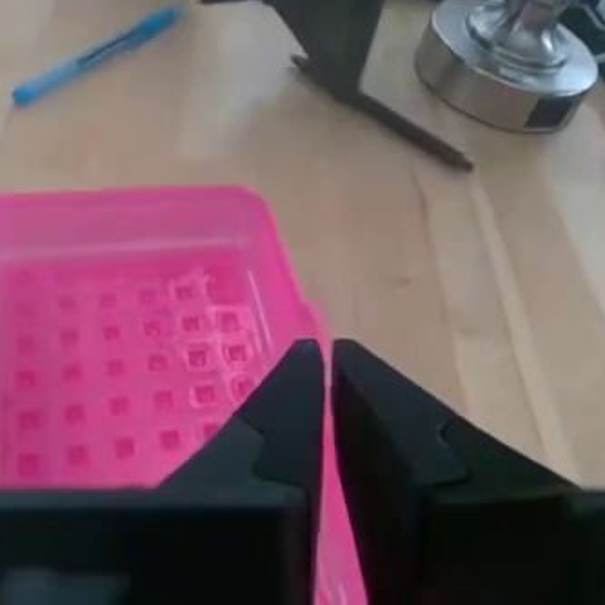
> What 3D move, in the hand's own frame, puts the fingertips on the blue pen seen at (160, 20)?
90 mm left; 79 mm up; 344 mm forward.
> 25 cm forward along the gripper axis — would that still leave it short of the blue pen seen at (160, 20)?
Yes.
